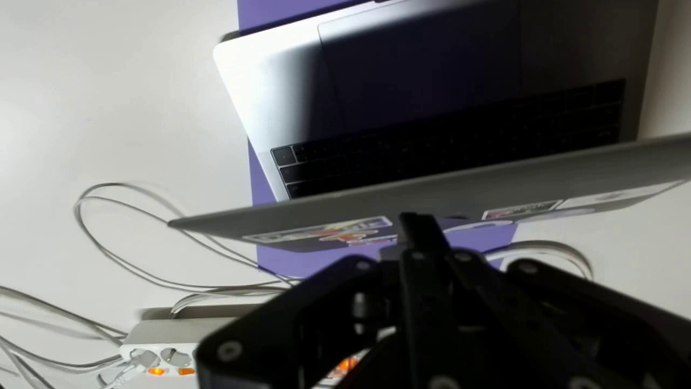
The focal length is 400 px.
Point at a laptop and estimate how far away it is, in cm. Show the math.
Pixel: (390, 91)
Endpoints: (238, 114), (650, 44)
Size in pixels = sqrt((650 - 238)^2 + (114 - 44)^2) = 418 px
True size ≈ 30.5 cm
Distance from the camera = focal length * true size / size in pixels = 400 * 30.5 / 418 = 29.2 cm
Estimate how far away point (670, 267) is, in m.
0.395
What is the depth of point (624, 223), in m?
0.368
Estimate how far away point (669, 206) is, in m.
0.354
